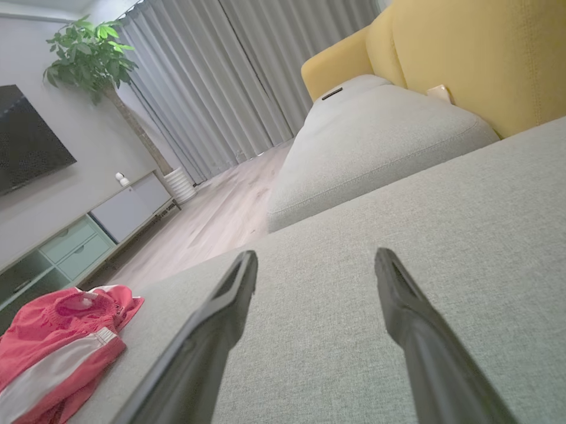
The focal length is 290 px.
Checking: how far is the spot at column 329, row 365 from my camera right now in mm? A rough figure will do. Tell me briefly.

Roughly 203 mm from the viewpoint.

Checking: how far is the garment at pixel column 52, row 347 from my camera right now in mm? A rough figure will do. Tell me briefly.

Roughly 340 mm from the viewpoint.

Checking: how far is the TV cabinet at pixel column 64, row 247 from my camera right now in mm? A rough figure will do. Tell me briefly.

Roughly 2080 mm from the viewpoint.

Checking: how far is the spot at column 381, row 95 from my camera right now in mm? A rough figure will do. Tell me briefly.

Roughly 1163 mm from the viewpoint.

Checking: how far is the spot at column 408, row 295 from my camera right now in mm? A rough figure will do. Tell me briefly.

Roughly 79 mm from the viewpoint.

